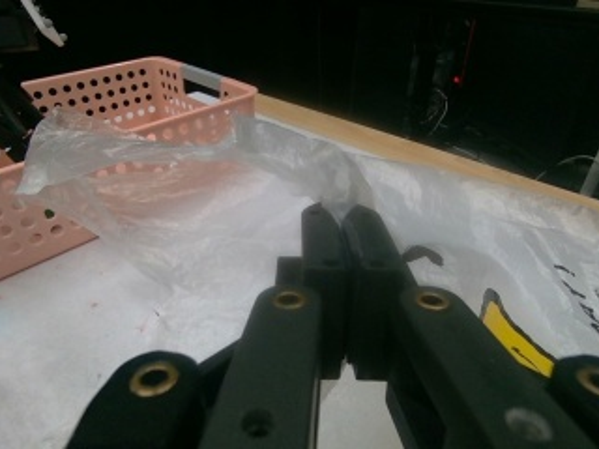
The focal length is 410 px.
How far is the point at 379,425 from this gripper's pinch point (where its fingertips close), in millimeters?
126

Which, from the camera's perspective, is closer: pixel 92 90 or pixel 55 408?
pixel 55 408

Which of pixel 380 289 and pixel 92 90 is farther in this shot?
pixel 92 90

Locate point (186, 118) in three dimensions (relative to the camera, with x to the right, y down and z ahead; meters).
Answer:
(-0.095, -0.089, 0.343)

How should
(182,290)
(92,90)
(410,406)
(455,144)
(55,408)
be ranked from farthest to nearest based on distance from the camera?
(455,144) > (92,90) > (182,290) > (55,408) > (410,406)

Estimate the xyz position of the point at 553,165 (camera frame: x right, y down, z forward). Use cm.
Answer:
(97.4, -22.7, 154.0)

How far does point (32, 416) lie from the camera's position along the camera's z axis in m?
0.211

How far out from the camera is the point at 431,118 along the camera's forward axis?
181.5 cm

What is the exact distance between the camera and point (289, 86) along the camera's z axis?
1542 millimetres

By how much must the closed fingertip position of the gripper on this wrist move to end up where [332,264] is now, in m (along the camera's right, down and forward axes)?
(-0.004, 0.002, -0.030)

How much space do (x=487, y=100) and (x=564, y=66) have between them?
1.095ft

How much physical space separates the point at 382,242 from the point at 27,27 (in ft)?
1.063

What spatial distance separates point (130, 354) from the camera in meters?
0.240

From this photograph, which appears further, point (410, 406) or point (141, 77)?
point (141, 77)

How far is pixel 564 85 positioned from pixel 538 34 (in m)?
0.208

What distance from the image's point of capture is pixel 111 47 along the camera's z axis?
44.97 inches

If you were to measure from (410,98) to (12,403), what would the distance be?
1698 mm

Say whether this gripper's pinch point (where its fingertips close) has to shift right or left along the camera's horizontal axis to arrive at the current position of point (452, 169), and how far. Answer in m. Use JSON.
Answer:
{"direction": "right", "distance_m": 0.160}

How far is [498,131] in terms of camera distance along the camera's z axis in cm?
170.6

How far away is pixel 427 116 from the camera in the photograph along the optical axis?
5.966 feet

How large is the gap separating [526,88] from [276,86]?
959mm

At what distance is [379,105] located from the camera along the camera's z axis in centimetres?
160.4

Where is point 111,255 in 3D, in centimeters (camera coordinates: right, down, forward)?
(-14.6, 2.4, 31.8)

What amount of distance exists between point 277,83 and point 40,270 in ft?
4.421

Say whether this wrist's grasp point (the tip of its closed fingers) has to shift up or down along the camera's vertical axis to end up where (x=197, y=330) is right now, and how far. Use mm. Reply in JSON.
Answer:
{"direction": "down", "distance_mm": 59}

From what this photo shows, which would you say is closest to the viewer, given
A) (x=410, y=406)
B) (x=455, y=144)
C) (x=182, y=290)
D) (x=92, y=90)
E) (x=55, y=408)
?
(x=410, y=406)

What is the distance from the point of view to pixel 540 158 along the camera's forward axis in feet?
5.181
